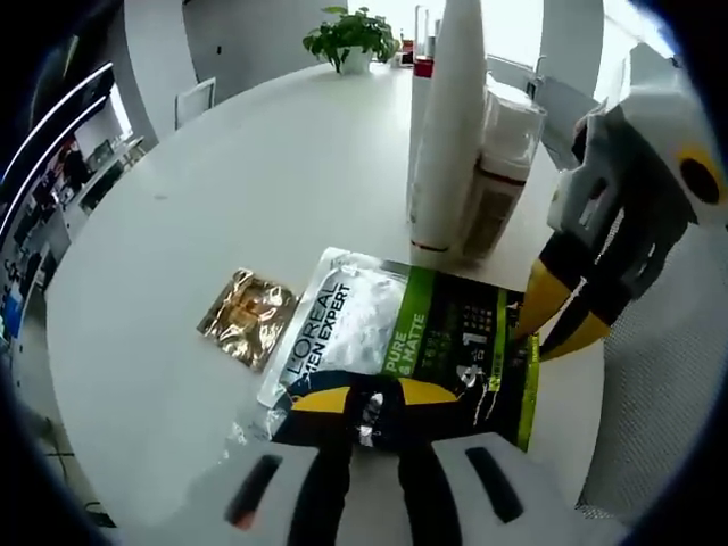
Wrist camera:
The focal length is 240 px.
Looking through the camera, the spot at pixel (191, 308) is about 156 mm away.
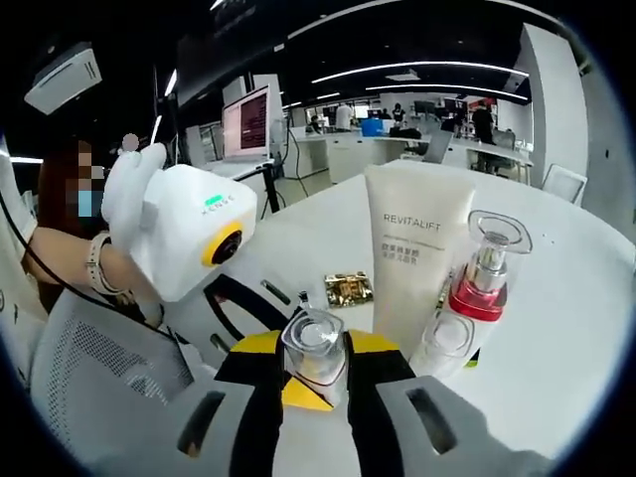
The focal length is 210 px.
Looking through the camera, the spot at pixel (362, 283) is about 289 mm away.
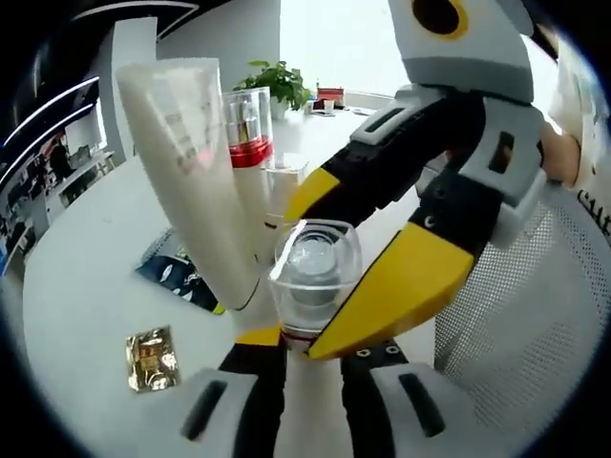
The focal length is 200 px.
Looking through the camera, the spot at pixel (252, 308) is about 167 mm away.
